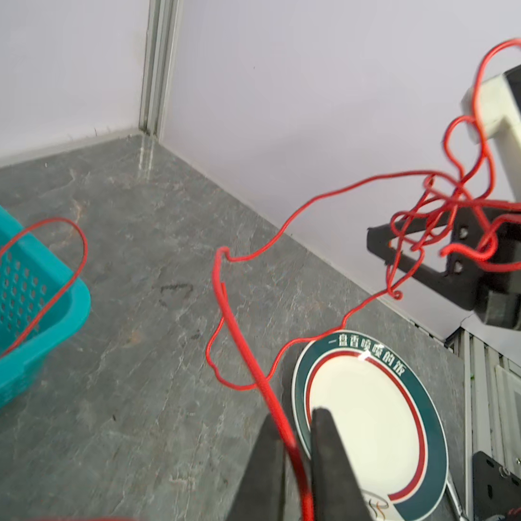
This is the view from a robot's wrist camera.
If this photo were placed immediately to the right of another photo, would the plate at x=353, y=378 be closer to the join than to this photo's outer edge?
no
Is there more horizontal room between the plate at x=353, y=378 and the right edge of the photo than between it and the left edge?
no
